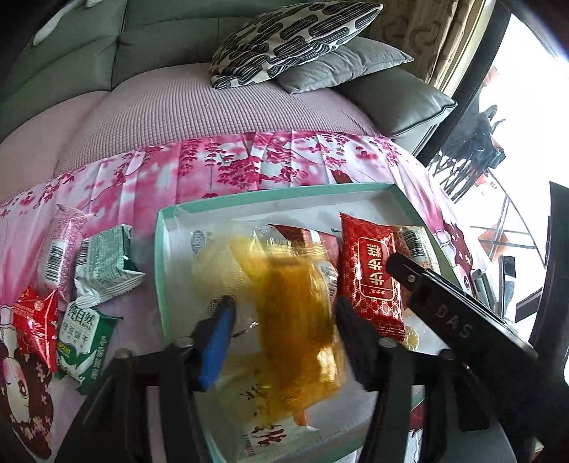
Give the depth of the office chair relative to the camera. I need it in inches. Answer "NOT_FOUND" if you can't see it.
NOT_FOUND

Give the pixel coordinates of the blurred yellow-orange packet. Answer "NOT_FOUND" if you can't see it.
(x=299, y=321)

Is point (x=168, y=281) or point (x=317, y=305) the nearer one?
Point (x=317, y=305).

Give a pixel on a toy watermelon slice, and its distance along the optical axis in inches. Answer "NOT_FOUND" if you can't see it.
NOT_FOUND

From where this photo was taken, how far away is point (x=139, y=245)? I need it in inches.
6.8 in.

